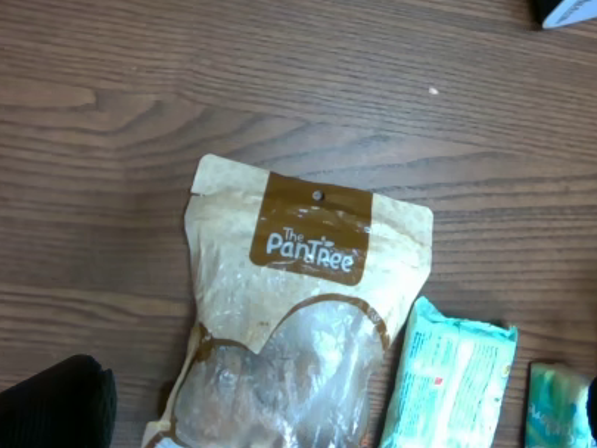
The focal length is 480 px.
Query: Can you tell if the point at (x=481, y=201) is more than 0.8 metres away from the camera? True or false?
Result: False.
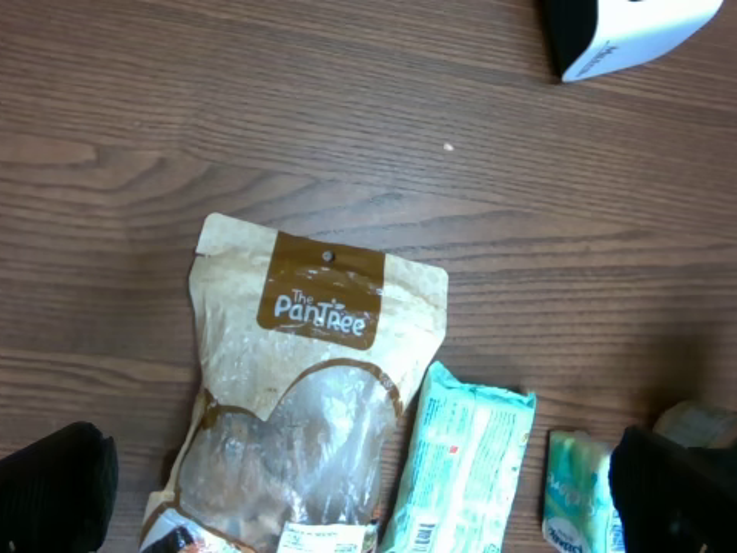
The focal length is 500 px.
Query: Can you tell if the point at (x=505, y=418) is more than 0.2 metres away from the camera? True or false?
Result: True.
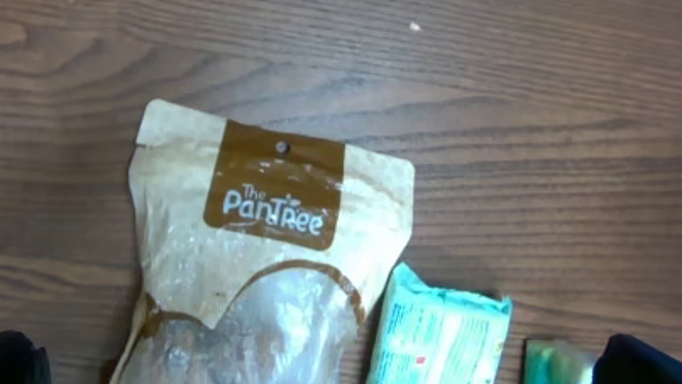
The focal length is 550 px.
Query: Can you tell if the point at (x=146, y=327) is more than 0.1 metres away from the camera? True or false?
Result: True.
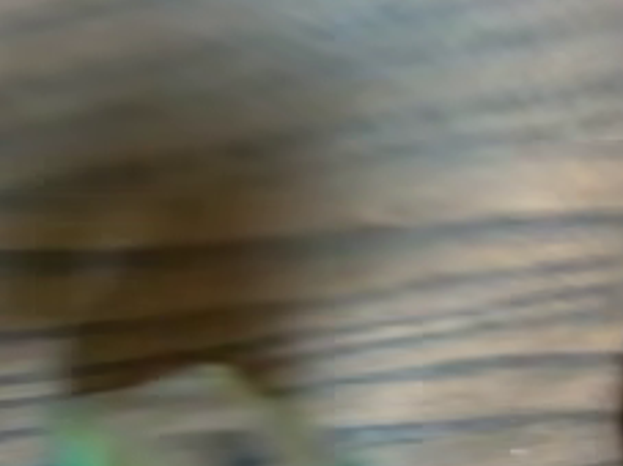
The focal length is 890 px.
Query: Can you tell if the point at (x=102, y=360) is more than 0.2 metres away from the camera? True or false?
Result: False.
